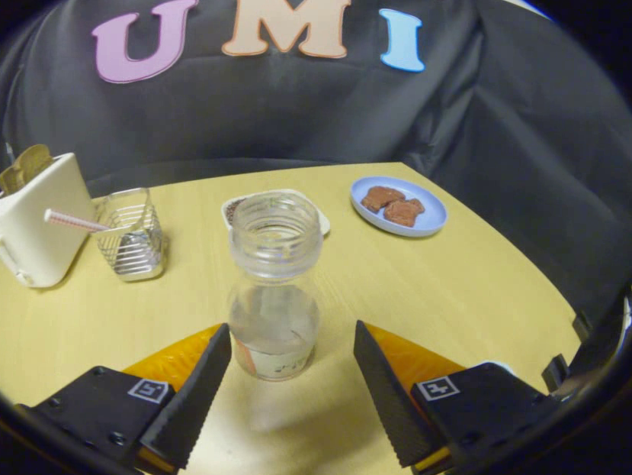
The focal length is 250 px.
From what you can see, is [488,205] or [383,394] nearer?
[383,394]

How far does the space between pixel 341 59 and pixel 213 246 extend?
25.56 inches

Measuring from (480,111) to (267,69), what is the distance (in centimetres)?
85.7

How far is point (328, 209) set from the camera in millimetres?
447

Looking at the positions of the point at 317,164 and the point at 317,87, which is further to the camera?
the point at 317,164

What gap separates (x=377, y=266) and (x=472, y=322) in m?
0.162

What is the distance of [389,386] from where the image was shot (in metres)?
0.080

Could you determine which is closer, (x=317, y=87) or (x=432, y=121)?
(x=317, y=87)

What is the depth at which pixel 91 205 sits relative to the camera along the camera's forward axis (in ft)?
1.024

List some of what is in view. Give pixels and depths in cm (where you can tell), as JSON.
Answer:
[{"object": "small white dish", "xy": [232, 207]}, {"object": "light wooden table", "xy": [453, 292], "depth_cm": 30.4}, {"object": "striped straw", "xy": [72, 220]}, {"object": "pale blue plate", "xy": [427, 224], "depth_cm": 42.4}, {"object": "cream toaster", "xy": [34, 223]}, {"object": "clear bottle", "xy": [274, 292]}]

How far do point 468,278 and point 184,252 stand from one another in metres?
0.419

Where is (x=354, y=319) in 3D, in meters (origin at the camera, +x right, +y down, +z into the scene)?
(0.044, 0.106, 0.267)

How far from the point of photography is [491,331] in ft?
0.791

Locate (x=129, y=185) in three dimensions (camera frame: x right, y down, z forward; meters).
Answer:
(-0.510, -0.164, 0.532)

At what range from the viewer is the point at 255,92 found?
1.700 feet

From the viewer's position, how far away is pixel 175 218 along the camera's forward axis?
0.371m

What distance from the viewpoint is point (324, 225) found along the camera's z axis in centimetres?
38.0

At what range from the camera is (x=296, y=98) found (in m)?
0.569
